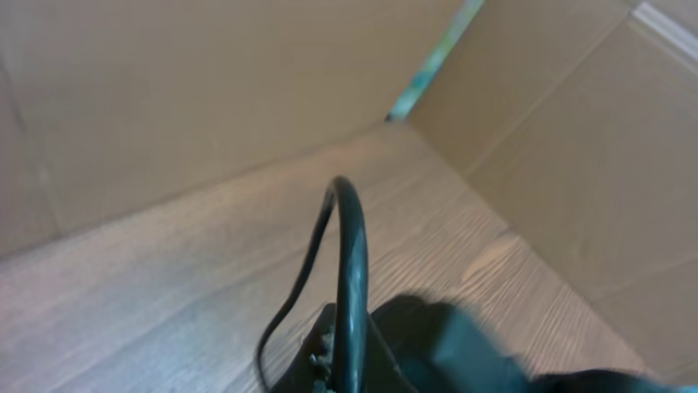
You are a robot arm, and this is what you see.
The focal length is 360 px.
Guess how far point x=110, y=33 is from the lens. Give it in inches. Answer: roughly 11.7 inches
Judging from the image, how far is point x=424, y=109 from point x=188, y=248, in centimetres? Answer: roughly 64.0 centimetres
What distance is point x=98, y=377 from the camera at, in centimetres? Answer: roughly 36.8 centimetres
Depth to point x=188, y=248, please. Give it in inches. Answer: roughly 19.3 inches
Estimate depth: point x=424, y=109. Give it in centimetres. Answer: roughly 88.5 centimetres
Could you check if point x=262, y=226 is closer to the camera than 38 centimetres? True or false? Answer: false
